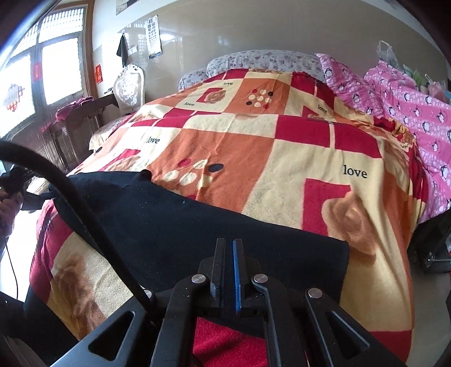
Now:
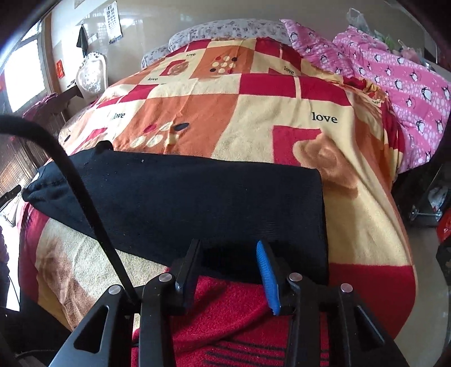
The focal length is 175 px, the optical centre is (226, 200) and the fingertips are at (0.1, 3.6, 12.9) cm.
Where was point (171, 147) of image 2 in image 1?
[204, 191]
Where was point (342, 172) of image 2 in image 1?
[365, 237]
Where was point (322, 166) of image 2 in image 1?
[347, 230]
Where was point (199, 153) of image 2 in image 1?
[231, 204]
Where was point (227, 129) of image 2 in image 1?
[261, 179]
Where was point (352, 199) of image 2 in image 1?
[369, 267]
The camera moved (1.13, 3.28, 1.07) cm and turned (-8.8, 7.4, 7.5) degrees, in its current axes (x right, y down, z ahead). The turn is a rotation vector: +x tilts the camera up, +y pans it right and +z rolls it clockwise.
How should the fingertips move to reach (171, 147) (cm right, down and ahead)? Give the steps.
Match in image 1: (204, 191)
Lens distortion: too large to triangulate
Depth by eye ≈ 25.0 cm
Right of the camera ≈ -8.5 cm
Down from the camera ≈ -8.0 cm
Offset = (right, down, depth) - fingertips = (-8.5, -8.0, 25.0) - (0.1, 3.6, 12.9) = (-8.6, -11.6, 12.1) cm
Is that point where the fingertips would close? no
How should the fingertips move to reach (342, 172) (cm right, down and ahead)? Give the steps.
Match in image 1: (365, 237)
Lens distortion: too large to triangulate
Depth by eye ≈ 18.4 cm
Right of the camera ≈ 14.8 cm
Down from the camera ≈ -3.6 cm
Offset = (right, down, depth) - fingertips = (14.8, -3.6, 18.4) - (0.1, 3.6, 12.9) = (14.7, -7.2, 5.5) cm
Is that point where the fingertips would close? no
